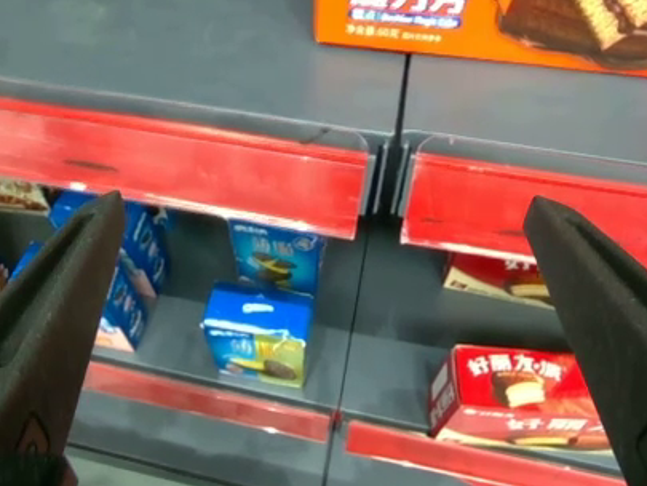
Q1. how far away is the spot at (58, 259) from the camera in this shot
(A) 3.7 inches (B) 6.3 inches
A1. (A) 3.7 inches

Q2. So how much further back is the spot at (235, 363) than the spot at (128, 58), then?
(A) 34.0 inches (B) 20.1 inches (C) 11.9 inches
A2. (C) 11.9 inches

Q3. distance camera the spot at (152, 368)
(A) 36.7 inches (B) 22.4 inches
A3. (B) 22.4 inches

